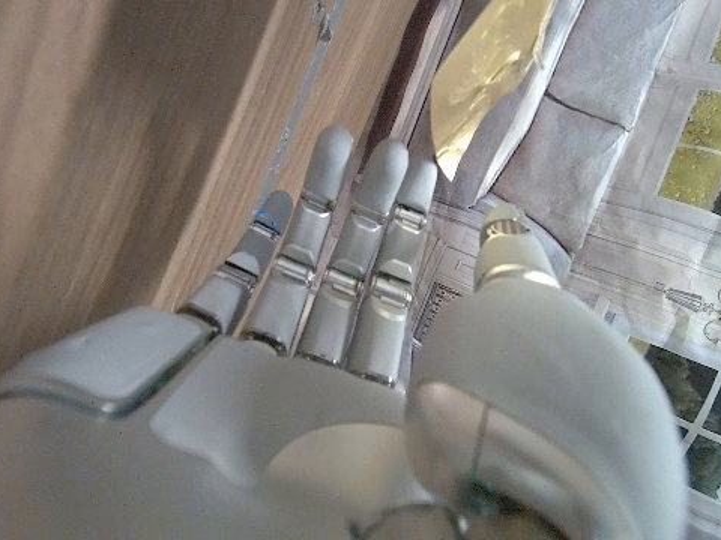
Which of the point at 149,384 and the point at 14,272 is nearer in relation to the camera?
the point at 149,384

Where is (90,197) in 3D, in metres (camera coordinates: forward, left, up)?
(0.133, 0.108, 0.027)

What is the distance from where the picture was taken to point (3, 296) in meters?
0.116

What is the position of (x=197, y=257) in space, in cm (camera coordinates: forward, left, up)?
(22.4, 11.0, 0.7)

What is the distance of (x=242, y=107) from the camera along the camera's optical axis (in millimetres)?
206

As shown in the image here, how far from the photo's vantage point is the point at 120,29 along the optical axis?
120 mm

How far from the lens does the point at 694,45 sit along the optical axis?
0.511m

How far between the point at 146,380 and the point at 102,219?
0.374 ft

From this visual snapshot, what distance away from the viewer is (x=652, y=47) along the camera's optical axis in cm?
52.0

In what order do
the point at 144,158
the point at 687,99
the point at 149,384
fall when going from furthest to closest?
the point at 687,99
the point at 144,158
the point at 149,384

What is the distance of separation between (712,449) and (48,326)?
76.4cm

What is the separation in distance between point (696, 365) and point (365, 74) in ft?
1.977

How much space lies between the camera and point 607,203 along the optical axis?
1.710 ft

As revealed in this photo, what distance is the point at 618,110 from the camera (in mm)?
523

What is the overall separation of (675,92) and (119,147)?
0.704m

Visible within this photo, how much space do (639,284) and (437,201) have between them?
1.045 feet

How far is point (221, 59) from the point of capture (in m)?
0.174

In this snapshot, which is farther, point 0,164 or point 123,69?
point 123,69

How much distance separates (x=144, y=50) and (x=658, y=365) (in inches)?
26.74

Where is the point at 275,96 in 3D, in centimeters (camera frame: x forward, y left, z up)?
(24.0, 6.0, 11.3)

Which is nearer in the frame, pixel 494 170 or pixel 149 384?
pixel 149 384

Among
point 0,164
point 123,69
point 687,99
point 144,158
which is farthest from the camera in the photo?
point 687,99

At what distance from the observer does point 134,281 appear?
0.175m
